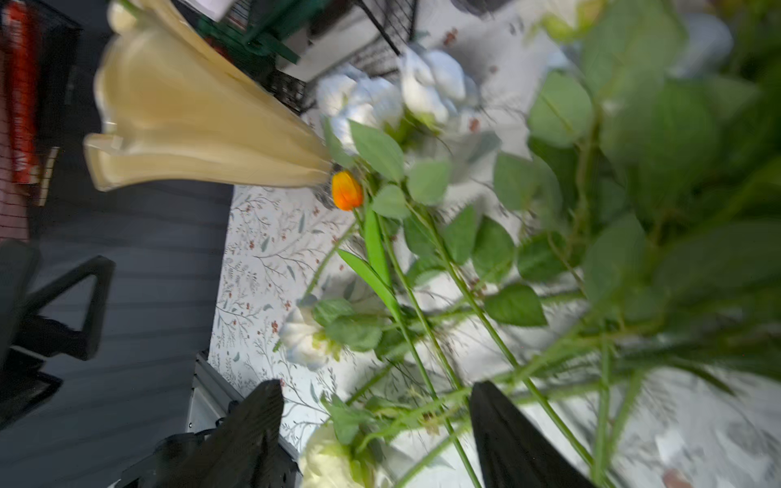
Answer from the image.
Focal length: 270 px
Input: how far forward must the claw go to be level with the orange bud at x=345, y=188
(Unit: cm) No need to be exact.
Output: 23 cm
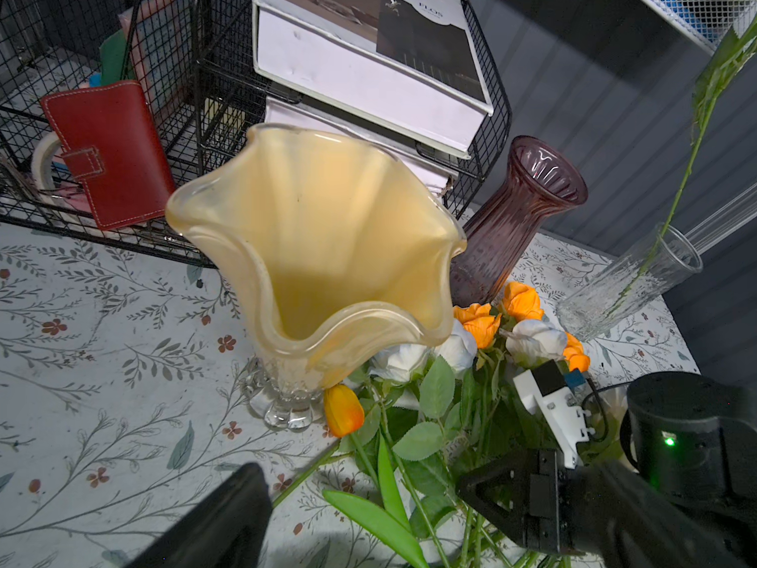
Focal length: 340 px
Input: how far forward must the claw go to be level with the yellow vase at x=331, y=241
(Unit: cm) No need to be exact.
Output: 17 cm
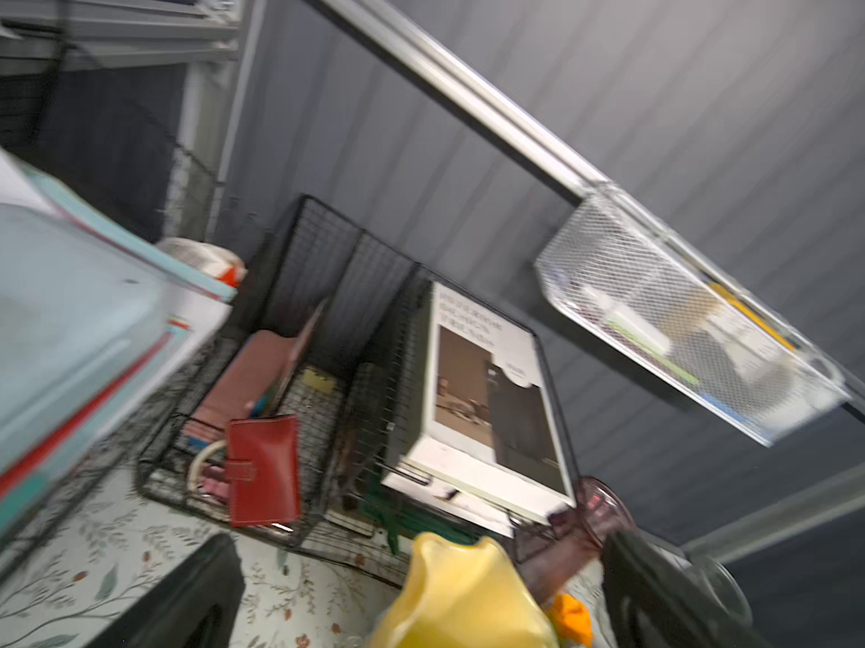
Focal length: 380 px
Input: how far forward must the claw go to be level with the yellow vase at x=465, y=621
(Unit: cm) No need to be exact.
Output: 13 cm
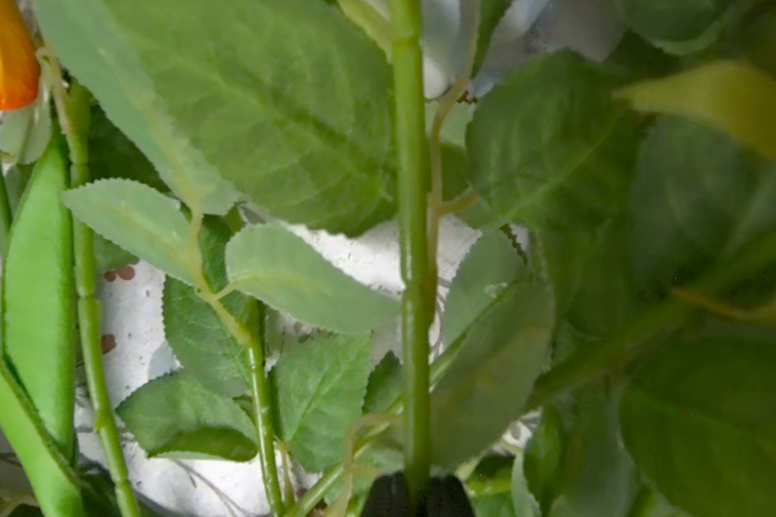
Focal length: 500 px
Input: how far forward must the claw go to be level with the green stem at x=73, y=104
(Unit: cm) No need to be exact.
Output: 8 cm
